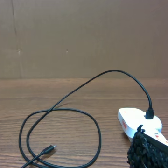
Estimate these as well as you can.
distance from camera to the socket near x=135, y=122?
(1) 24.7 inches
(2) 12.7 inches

(2)

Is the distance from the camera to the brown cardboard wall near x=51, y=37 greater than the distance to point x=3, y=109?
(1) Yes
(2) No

(1)

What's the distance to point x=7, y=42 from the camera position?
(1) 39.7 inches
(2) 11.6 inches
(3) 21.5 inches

(3)

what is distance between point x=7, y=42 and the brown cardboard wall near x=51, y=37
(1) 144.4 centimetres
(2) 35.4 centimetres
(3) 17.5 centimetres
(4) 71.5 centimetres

(3)

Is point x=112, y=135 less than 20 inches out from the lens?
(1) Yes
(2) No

(1)

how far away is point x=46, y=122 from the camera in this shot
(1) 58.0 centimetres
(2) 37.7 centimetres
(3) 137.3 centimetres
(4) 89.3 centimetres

(2)

